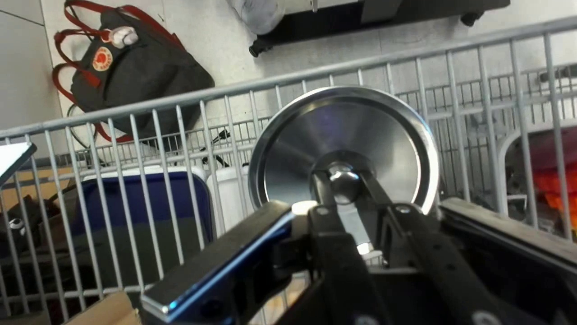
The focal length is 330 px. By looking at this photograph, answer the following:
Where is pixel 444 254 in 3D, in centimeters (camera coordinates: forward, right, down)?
(9.3, 4.4, 2.5)

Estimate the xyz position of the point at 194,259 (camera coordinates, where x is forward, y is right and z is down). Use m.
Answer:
(0.097, -0.028, 0.028)

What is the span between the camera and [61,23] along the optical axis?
1066mm

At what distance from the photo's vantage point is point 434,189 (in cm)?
19.5

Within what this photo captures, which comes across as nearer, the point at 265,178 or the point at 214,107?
the point at 265,178

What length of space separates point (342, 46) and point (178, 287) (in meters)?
0.936

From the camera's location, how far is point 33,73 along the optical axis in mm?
1005

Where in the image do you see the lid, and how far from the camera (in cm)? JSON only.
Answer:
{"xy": [336, 127], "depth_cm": 20.4}

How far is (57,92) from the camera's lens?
1.080 m

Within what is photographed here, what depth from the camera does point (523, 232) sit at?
11.2 cm

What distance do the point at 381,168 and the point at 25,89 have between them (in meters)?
1.152

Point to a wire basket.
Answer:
(171,101)

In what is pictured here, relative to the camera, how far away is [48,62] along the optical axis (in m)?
1.066

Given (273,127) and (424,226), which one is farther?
(273,127)

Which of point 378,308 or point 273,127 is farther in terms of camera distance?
point 273,127

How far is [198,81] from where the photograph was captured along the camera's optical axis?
930 mm

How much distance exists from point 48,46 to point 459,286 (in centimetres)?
135.5

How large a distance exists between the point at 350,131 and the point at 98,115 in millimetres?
213

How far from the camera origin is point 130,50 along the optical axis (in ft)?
2.880
